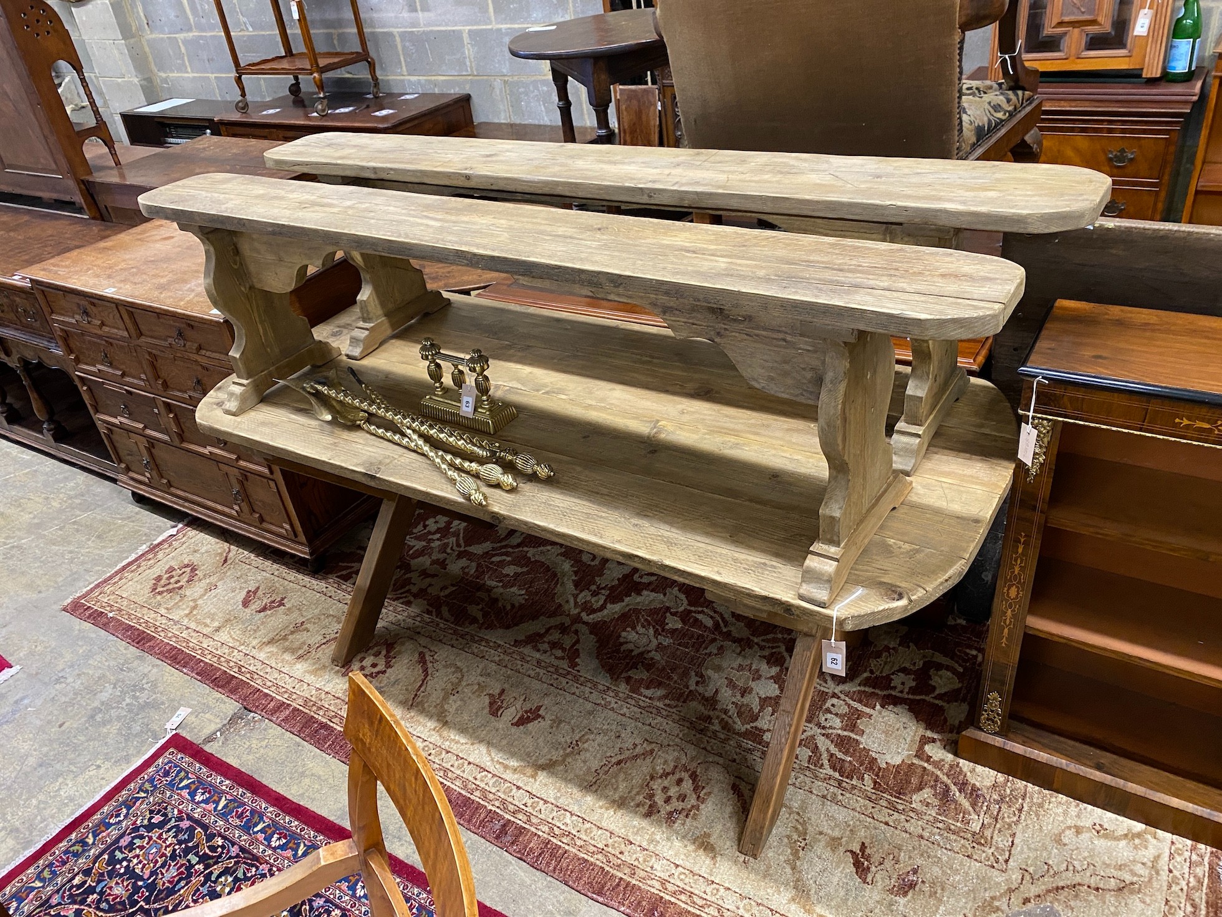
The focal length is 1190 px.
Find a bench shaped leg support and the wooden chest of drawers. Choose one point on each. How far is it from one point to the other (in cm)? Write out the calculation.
Bench shaped leg support: at (852, 458), depth ≈ 182.9 cm
Wooden chest of drawers: at (170, 373), depth ≈ 299.6 cm
Offset across the image ≈ 149.3 cm
Depth offset = 299.6 - 182.9 = 116.7 cm
Total distance = √(offset across the image² + depth offset²) = √(149.3² + 116.7²) = 189.5 cm
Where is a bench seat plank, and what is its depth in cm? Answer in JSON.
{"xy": [630, 254], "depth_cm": 182.5}
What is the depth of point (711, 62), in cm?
246.3
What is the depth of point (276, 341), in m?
2.580
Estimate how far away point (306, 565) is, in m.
3.219
